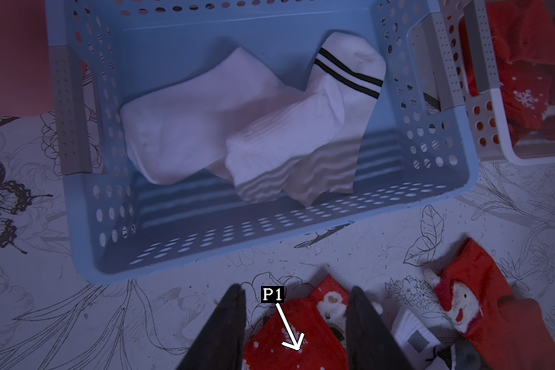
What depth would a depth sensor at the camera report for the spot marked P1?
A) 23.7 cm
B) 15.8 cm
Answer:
A
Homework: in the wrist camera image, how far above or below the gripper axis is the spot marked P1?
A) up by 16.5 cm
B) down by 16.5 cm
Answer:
B
